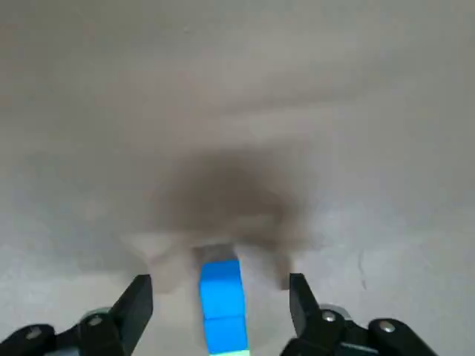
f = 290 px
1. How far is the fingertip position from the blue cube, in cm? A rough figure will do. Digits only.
2
